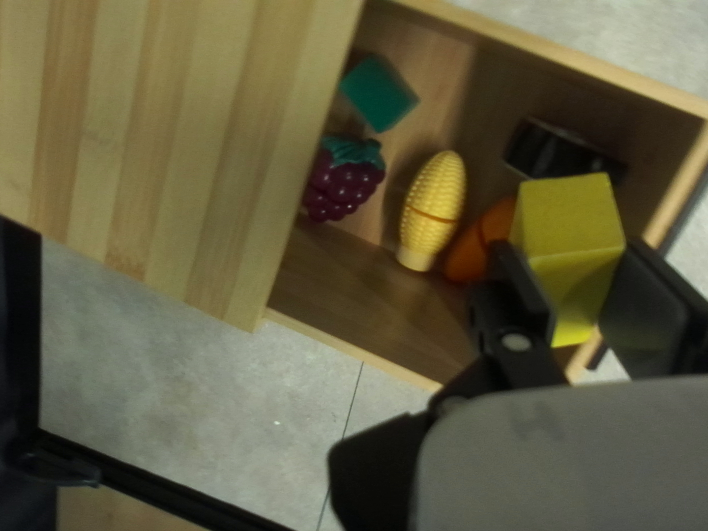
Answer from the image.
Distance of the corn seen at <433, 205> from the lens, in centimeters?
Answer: I'd estimate 32.0 cm.
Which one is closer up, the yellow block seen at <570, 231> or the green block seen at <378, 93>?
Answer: The nearer one is the yellow block.
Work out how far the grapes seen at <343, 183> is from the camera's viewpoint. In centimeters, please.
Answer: It's about 32.6 cm away.
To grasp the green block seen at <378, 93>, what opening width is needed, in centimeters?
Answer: It's about 4.0 cm across.
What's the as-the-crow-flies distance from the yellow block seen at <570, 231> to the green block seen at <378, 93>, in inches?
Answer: Looks like 7.1 in.
